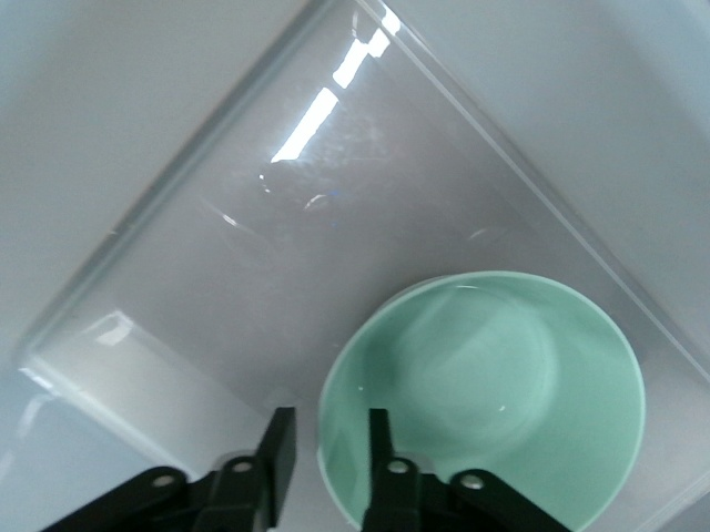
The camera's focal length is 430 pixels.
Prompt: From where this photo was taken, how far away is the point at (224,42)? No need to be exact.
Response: 16 centimetres

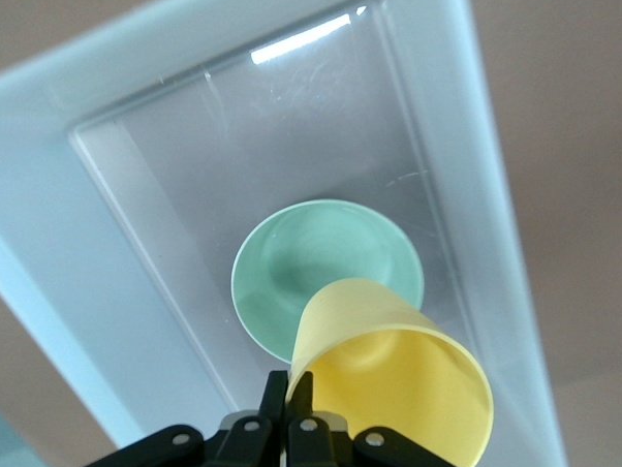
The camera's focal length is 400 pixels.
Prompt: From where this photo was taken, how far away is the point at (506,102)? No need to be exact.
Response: 25 centimetres

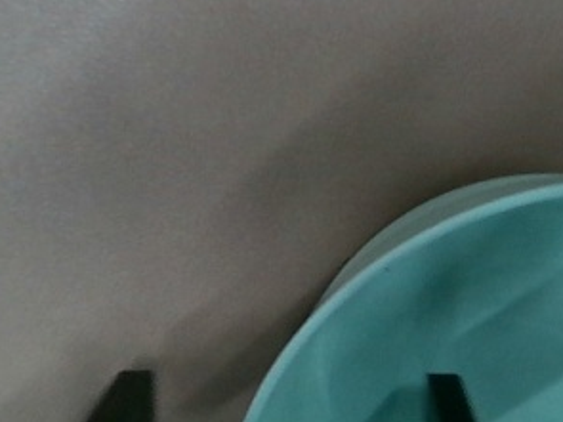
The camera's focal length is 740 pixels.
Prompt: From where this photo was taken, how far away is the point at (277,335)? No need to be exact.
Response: 16 centimetres

